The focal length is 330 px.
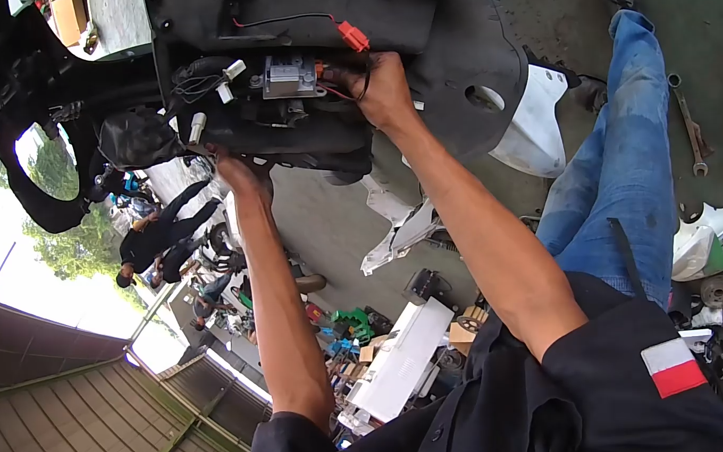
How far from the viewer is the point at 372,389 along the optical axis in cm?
204.1

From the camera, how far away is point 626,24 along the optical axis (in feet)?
1.589

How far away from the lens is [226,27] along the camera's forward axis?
0.278 m

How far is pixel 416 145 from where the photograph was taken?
35.7 centimetres

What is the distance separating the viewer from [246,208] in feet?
1.371

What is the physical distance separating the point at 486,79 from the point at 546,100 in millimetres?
180

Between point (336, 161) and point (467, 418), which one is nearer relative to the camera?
point (467, 418)

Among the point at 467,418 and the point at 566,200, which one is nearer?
the point at 467,418

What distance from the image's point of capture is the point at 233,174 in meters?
0.414

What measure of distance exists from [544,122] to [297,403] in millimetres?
599

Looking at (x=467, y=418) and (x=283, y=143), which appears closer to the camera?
(x=467, y=418)

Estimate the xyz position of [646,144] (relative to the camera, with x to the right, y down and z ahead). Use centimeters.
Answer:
(43.5, -13.9, 35.6)

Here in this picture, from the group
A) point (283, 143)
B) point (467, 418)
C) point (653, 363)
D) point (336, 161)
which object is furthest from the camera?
point (336, 161)

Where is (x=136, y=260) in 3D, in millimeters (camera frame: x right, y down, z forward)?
(-2495, 330, 2958)

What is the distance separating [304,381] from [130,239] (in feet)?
11.545

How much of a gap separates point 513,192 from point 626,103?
0.925 meters

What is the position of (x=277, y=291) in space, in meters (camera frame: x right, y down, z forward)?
(-0.105, 0.079, 0.389)

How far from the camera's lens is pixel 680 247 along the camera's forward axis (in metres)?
0.782

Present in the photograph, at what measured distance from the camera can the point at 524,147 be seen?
0.555m

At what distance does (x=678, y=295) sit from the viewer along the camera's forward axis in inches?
35.09

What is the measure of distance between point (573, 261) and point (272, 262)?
0.411 meters

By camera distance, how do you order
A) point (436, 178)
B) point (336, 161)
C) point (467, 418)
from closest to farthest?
point (467, 418) → point (436, 178) → point (336, 161)

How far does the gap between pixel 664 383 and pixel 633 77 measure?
2.041ft
